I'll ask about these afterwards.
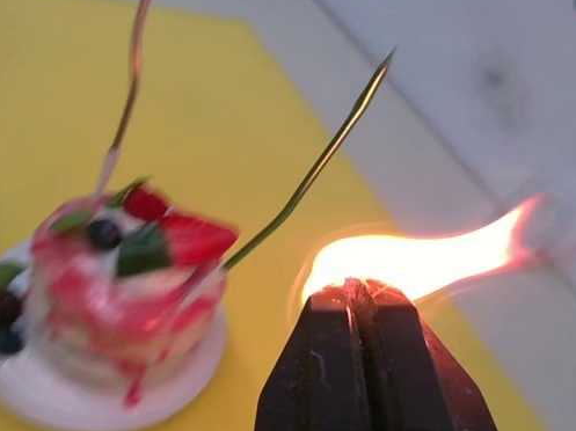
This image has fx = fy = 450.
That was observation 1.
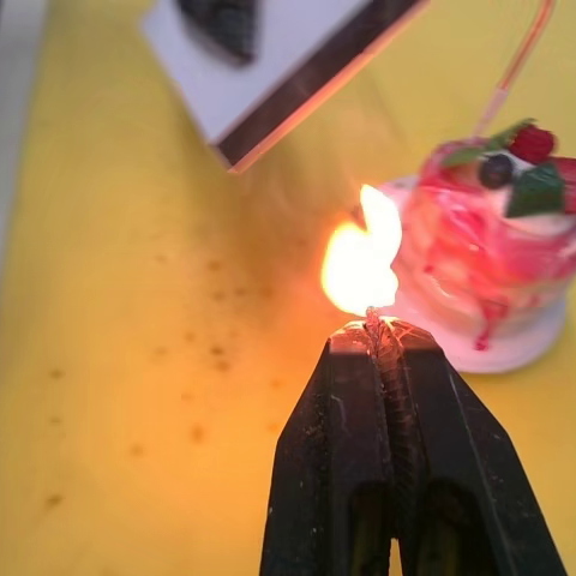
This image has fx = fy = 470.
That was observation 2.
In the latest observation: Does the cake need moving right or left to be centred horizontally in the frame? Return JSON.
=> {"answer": "left"}
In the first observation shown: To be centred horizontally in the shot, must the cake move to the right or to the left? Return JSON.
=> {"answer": "right"}
